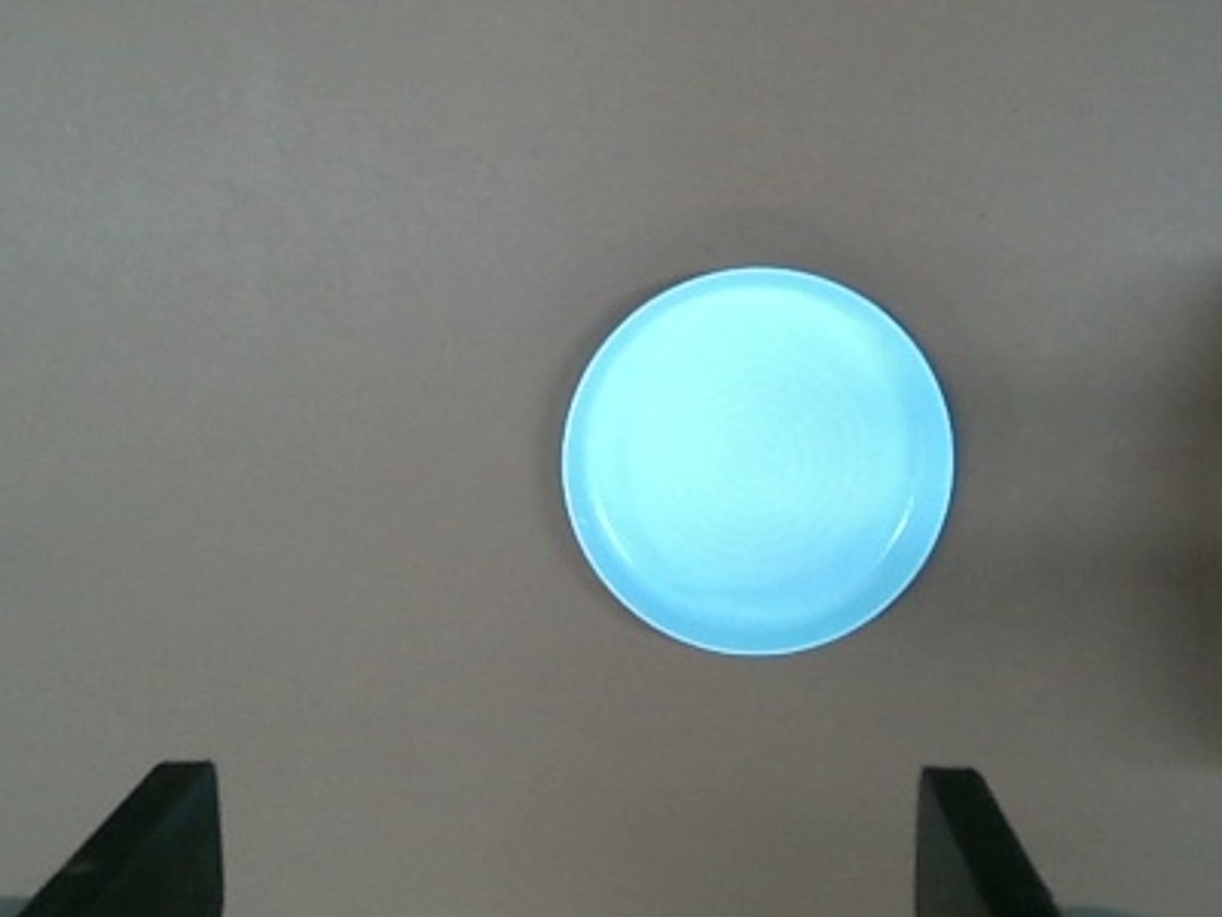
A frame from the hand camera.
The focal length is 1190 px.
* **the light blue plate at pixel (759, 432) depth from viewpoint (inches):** 22.7
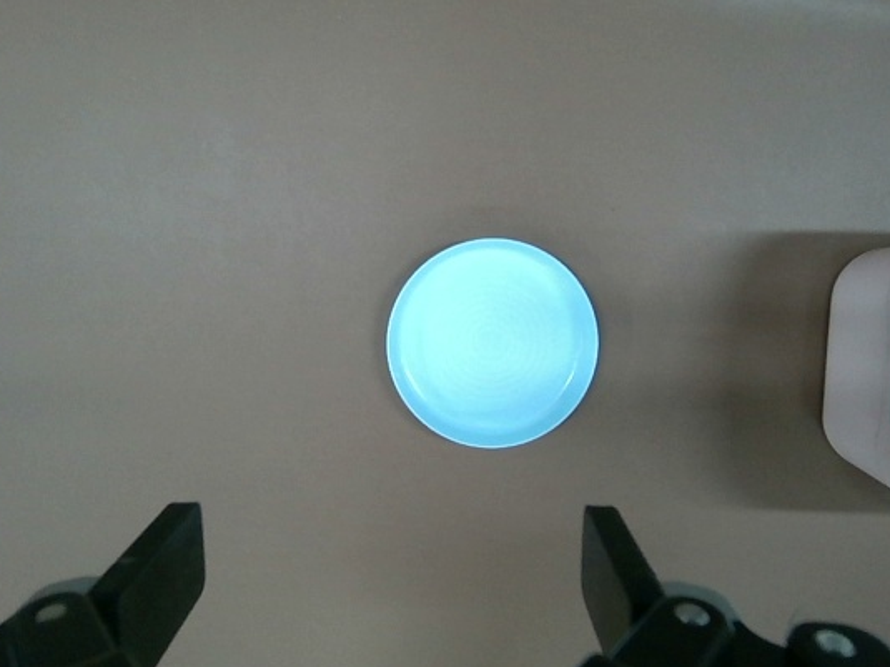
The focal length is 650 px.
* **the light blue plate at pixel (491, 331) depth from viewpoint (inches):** 22.9
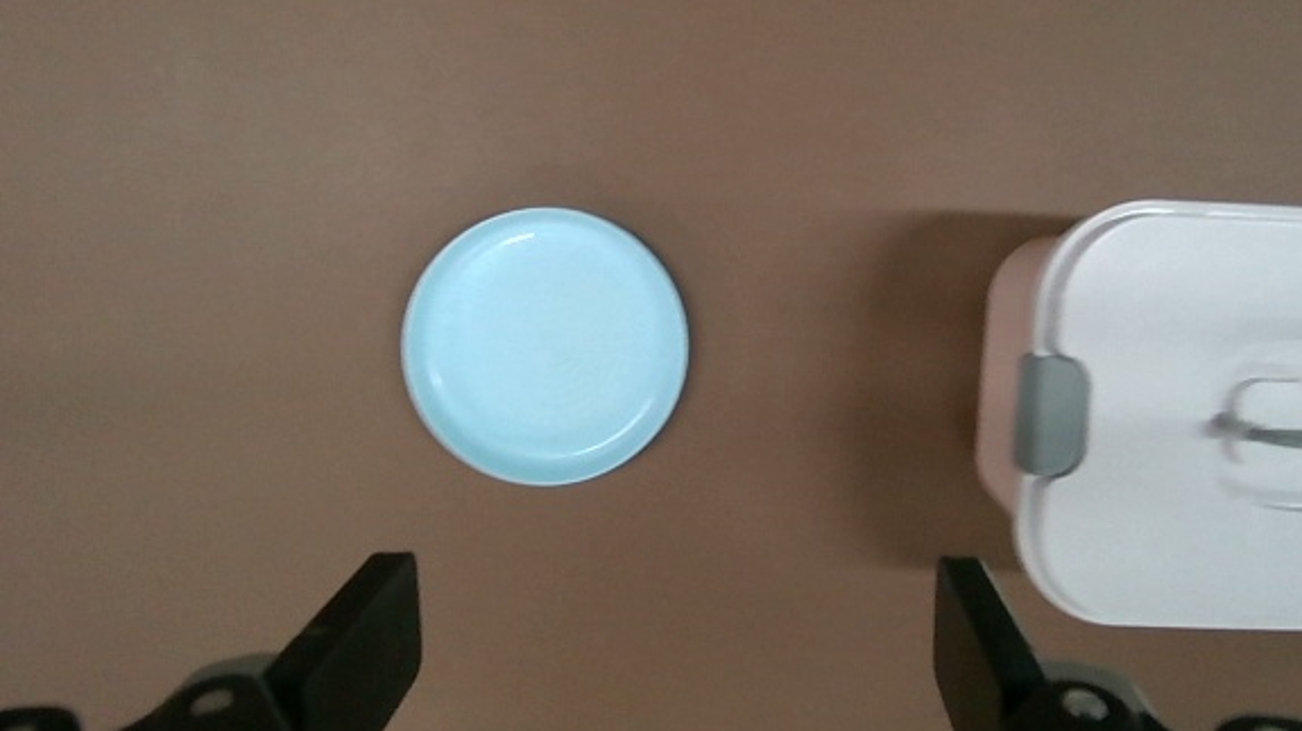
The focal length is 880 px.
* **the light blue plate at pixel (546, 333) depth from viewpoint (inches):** 23.4
